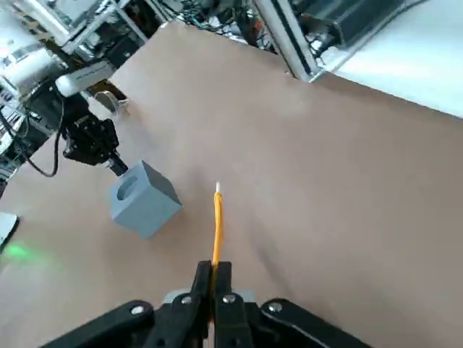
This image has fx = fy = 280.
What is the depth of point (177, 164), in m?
0.59
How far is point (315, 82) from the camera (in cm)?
49.2
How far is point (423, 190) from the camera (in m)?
0.29
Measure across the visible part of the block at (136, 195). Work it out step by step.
Real size: about 11.8 cm
Edges: (119, 177), (163, 224)
Size in the image = sqrt((163 - 119)^2 + (224 - 177)^2) = 64 px
